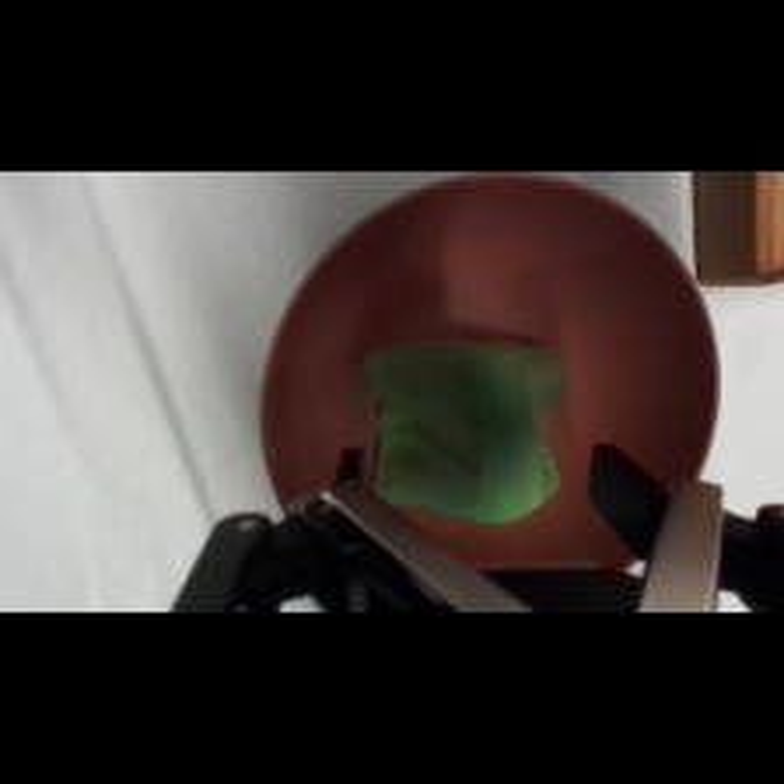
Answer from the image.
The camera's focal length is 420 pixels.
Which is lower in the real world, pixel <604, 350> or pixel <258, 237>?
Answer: Pixel <258, 237> is lower.
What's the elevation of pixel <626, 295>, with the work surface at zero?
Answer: Its height is 3.8 cm.
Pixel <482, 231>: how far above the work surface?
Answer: It's 3.2 cm up.
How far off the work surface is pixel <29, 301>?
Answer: Its height is 0.0 cm.
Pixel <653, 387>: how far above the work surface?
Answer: It's 3.7 cm up.
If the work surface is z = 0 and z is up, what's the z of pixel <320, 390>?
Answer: Its height is 2.6 cm.
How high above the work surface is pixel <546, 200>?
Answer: It's 5.3 cm up.
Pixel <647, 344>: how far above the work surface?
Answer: Its height is 3.7 cm.
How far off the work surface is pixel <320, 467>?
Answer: Its height is 3.4 cm.
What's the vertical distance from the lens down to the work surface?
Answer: The camera is at 21.1 cm.
